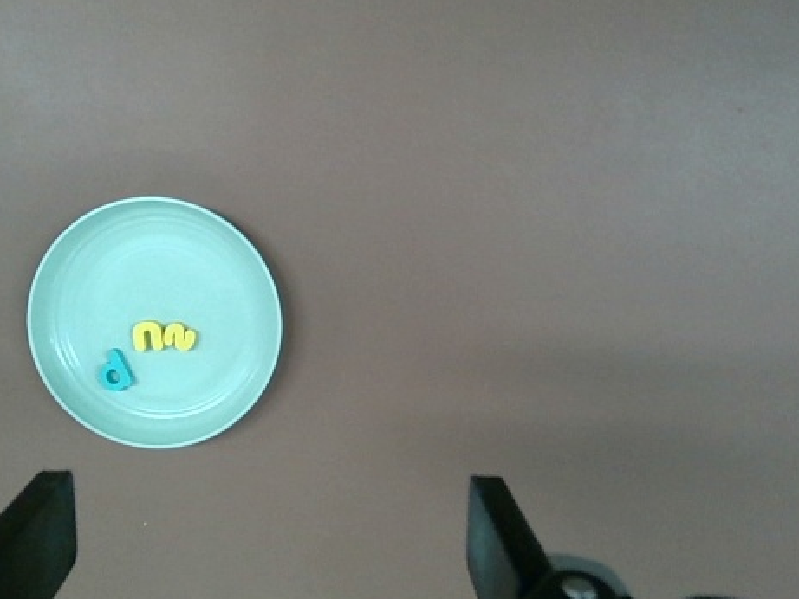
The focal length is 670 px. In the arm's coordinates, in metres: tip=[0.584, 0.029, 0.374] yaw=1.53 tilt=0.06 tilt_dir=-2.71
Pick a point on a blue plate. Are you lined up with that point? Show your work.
Blue plate: pixel (156, 260)
Spot straight below the gripper: (317, 293)
Offset right in the picture ≈ -0.127 m
Offset up in the picture ≈ 0.028 m
Picture right, in the arm's axes = (cos(yaw), sin(yaw)) = (cos(1.53), sin(1.53)) = (0.041, 0.999)
Picture up, in the arm's axes = (-sin(yaw), cos(yaw)) = (-0.999, 0.041)
Move = offset right × picture right + offset up × picture up = -0.127 × (0.041, 0.999) + 0.028 × (-0.999, 0.041) = (-0.033, -0.126) m
Target = tip + move = (0.584, 0.029) + (-0.033, -0.126) = (0.551, -0.097) m
Distance to move = √((-0.033)² + (-0.126)²) = 0.130 m
Lined up (within 0.02 m)? 0.130 ≥ 0.02, so no
